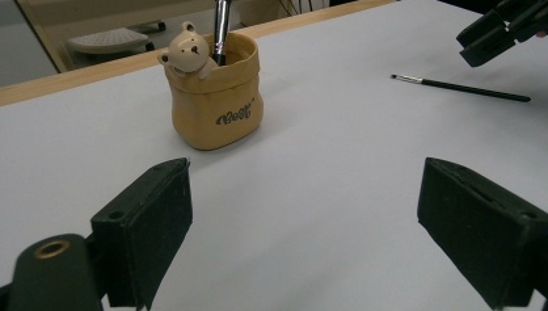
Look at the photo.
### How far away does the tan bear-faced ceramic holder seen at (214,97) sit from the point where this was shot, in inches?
8.8

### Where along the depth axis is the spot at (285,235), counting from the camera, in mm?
199

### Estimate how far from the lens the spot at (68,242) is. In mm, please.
62

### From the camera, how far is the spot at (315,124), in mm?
288

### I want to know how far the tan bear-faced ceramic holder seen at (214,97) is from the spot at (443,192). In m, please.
0.180

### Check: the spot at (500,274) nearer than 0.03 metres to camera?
no

